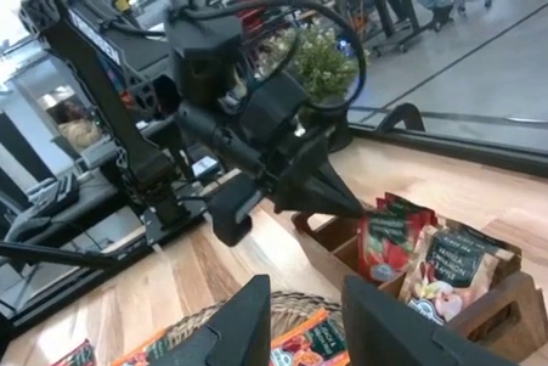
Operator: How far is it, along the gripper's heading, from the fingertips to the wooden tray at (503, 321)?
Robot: 11 centimeters or so.
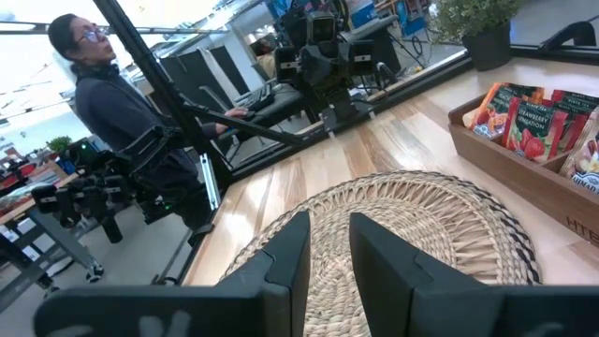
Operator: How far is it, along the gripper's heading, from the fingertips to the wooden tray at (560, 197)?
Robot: 13 centimeters or so.
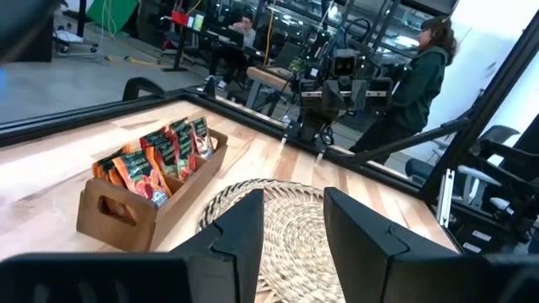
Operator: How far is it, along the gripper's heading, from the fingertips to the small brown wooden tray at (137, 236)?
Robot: 12 centimeters or so.
